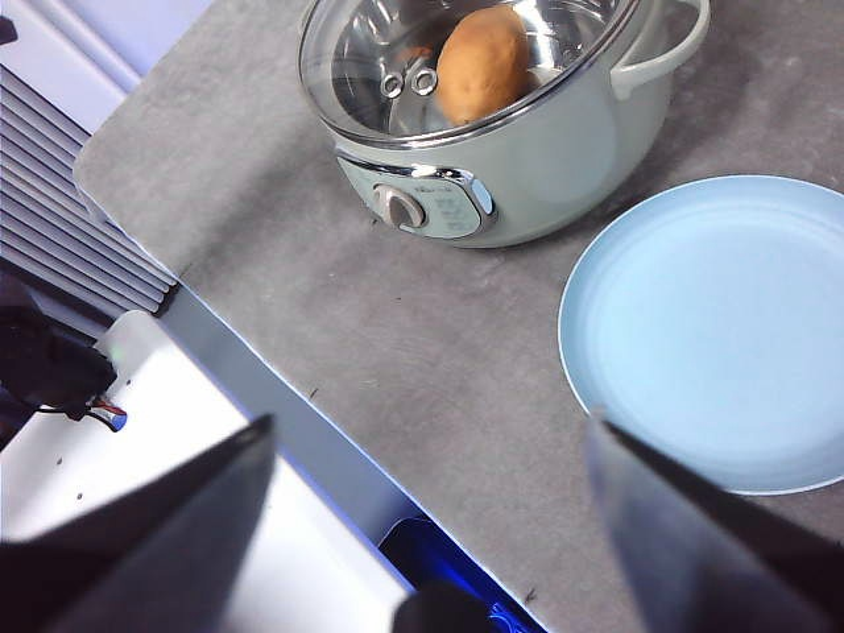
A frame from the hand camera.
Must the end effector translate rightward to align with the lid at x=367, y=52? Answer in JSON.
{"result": false}
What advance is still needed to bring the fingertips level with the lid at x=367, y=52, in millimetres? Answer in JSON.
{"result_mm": 390}
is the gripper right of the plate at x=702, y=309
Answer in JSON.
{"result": false}
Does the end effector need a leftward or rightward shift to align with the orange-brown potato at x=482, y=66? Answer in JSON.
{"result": "right"}
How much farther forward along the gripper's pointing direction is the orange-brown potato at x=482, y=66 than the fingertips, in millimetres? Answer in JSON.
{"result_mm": 321}
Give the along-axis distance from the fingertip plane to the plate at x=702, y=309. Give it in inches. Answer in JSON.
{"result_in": 9.2}
